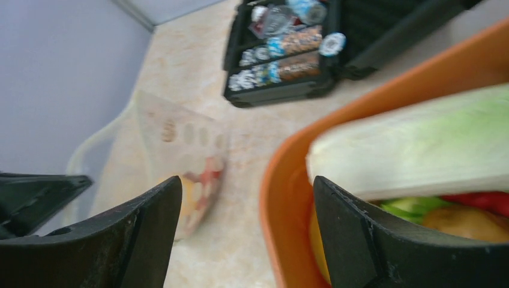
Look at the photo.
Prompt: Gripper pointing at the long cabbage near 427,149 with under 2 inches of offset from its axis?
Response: no

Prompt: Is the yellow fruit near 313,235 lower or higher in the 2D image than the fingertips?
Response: The yellow fruit near 313,235 is lower in the 2D image.

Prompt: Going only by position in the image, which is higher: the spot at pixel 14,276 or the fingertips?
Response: The fingertips are higher in the image.

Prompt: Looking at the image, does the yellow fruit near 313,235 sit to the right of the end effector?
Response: yes

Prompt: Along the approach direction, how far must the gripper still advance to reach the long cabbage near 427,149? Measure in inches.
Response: Around 1.5 inches to go.

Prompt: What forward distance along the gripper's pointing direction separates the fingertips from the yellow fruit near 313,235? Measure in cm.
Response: 2.8 centimetres along the approach axis.

